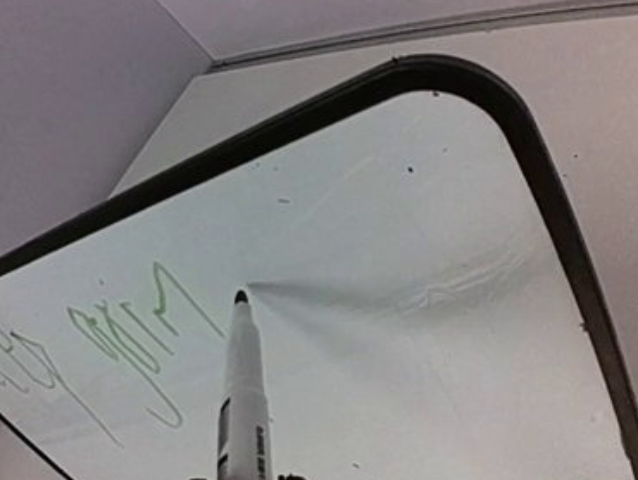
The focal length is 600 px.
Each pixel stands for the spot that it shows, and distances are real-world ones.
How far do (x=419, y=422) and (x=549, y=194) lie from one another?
8.4 centimetres

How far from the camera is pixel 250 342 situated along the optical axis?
131mm

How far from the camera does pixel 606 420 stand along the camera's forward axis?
5.57 inches

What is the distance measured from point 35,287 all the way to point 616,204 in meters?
0.29

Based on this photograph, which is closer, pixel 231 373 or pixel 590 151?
pixel 231 373

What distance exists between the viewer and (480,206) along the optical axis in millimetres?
114

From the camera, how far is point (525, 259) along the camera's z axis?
0.388 feet

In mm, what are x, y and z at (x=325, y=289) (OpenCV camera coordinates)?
(1, 12, 141)

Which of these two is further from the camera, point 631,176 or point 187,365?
point 631,176

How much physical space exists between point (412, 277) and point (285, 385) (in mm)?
62

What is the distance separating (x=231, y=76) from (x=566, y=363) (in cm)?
67.9

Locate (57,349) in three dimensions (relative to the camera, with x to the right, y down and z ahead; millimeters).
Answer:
(-97, 42, 205)

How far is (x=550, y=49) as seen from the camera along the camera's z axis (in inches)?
16.21

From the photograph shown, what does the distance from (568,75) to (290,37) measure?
418 mm

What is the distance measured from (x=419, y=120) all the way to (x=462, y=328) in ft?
0.18

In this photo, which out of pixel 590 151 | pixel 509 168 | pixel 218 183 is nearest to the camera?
pixel 509 168

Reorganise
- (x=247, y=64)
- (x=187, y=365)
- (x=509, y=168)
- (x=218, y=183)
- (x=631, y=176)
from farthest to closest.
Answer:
1. (x=247, y=64)
2. (x=631, y=176)
3. (x=187, y=365)
4. (x=218, y=183)
5. (x=509, y=168)

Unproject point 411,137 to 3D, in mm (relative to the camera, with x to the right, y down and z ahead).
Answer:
(17, -19, 109)

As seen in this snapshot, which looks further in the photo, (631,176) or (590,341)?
(631,176)

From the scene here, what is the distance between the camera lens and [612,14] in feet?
1.29

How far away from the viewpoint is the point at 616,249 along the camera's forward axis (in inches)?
11.68

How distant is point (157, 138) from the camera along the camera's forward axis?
770 millimetres

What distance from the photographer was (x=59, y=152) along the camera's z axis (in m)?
0.72
